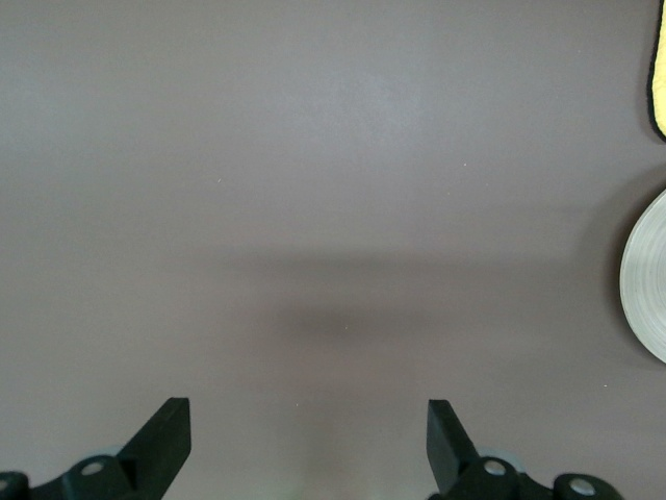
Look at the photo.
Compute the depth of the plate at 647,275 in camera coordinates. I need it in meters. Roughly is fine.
0.52

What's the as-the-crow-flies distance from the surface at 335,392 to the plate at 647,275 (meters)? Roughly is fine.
0.46

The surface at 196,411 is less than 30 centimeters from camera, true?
no

